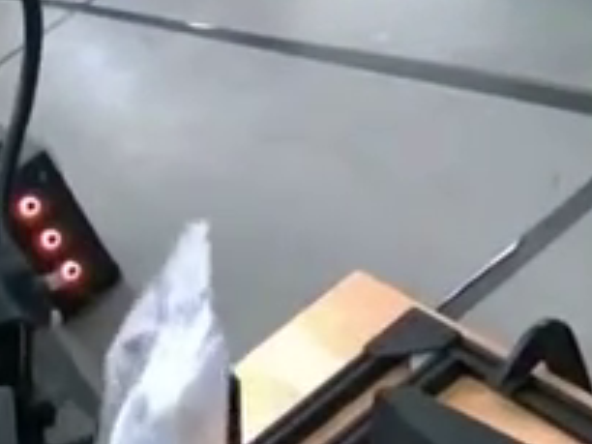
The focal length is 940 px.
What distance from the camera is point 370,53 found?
3.331 metres

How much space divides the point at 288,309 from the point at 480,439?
7.522 ft

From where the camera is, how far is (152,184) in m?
3.202

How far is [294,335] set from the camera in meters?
0.922

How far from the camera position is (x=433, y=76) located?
3.034 meters

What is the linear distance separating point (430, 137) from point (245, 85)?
99.1 cm

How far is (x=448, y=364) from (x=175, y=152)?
2615 millimetres

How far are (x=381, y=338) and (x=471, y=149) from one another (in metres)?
1.860

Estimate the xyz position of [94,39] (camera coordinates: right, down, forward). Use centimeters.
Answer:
(-103.5, -93.3, 474.9)

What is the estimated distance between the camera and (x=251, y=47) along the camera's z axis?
3809 millimetres

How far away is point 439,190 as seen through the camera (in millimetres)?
2548

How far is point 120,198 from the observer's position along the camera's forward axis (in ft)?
10.569

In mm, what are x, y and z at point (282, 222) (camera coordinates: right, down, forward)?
(-49, 1, 2717)

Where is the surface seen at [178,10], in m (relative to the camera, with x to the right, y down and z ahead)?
(-0.578, -1.016, 4.554)

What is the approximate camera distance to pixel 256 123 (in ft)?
10.691

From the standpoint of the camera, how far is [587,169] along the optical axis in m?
2.384
